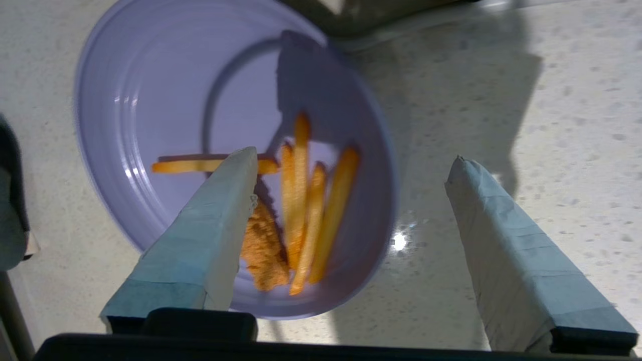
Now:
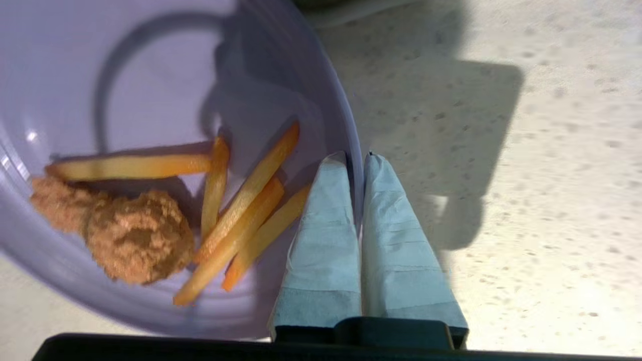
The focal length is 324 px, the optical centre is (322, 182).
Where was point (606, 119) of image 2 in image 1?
[610, 115]
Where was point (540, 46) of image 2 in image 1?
[549, 52]
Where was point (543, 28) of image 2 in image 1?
[551, 37]
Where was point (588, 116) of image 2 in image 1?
[594, 111]
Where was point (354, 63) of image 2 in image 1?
[394, 64]
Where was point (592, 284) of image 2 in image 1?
[606, 271]
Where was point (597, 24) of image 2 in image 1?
[597, 34]
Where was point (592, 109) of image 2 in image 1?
[597, 105]
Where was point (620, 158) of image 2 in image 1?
[627, 150]
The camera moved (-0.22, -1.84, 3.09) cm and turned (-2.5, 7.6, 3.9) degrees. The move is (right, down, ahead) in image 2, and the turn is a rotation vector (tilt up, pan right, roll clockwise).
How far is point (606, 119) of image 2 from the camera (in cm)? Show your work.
Same point in image 1: (610, 115)
Lens distortion: small
Without the rotation = (610, 115) rotated by (2.5, -7.6, -3.9) degrees = (538, 91)
Shift in x = 538 - 606 = -68 px
Pixels from centre = 538 - 322 = 216 px
Depth = (focal length * move right - pixels from centre * move ahead) / shift = (324 * (-0.22) - 216 * 3.09) / (-68) = (-71.28 - 667.44) / (-68) = -738.72 / (-68) = 10.9 cm
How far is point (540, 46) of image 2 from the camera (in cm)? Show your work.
Same point in image 1: (549, 52)
Lens distortion: small
Without the rotation = (549, 52) rotated by (2.5, -7.6, -3.9) degrees = (485, 33)
Shift in x = 485 - 540 = -55 px
Pixels from centre = 485 - 322 = 163 px
Depth = (focal length * move right - pixels from centre * move ahead) / shift = (324 * (-0.22) - 163 * 3.09) / (-55) = (-71.28 - 503.67) / (-55) = -574.95 / (-55) = 10.5 cm
